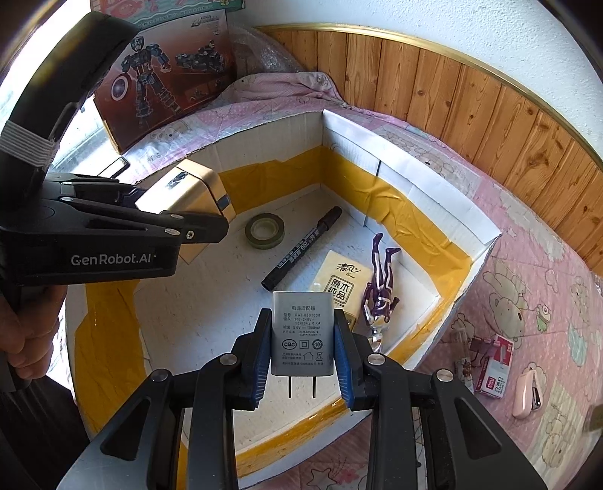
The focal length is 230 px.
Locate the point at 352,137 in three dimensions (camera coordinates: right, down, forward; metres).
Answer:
(0.060, -0.131, 0.230)

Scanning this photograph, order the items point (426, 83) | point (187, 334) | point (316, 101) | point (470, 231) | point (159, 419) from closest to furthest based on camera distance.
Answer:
point (159, 419)
point (470, 231)
point (187, 334)
point (426, 83)
point (316, 101)

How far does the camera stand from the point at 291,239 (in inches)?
11.13

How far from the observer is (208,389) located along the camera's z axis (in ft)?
0.200

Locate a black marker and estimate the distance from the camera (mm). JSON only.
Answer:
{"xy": [302, 247], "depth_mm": 266}

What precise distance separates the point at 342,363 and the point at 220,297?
18.8 cm

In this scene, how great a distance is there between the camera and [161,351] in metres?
0.201

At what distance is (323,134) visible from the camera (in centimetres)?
26.3

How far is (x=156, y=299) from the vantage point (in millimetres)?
235

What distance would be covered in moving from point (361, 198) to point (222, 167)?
0.167 metres

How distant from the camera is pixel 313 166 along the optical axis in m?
0.296

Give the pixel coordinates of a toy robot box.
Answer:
(162,75)

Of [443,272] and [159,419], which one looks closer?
[159,419]

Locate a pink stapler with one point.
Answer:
(528,392)

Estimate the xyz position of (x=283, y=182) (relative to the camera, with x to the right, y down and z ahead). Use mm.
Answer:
(-21, -92, 285)

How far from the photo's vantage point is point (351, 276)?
0.218 metres

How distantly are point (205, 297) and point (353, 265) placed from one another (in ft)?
0.535

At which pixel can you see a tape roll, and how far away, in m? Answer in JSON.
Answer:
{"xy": [265, 230], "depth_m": 0.289}

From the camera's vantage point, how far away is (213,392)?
60 millimetres

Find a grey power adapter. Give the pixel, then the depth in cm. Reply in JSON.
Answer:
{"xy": [302, 332], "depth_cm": 10.5}

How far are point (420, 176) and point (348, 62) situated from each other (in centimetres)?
55.3

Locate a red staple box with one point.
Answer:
(496, 373)

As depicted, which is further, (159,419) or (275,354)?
(275,354)
